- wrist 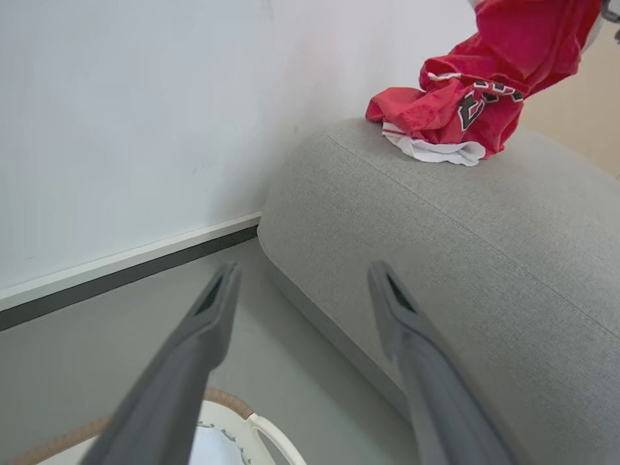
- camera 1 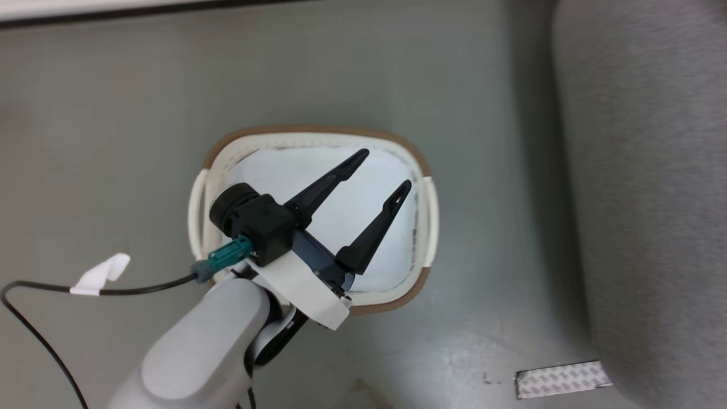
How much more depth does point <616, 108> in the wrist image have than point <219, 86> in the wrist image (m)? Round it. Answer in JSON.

{"result_m": 0.58}

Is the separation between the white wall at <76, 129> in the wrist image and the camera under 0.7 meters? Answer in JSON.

{"result": true}

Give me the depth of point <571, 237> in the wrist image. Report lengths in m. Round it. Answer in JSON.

{"result_m": 0.37}

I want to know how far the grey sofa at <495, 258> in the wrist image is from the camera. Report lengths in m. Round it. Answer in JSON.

{"result_m": 0.34}

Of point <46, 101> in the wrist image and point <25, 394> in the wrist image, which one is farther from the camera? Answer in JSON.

{"result": "point <25, 394> in the wrist image"}

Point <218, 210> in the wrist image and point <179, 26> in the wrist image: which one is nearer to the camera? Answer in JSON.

{"result": "point <179, 26> in the wrist image"}

